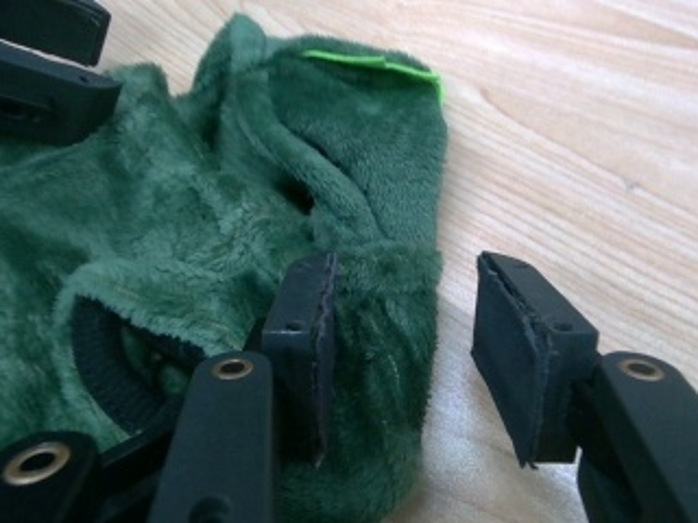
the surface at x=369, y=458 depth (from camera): 78 millimeters
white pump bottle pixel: Not found
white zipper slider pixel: Not in frame
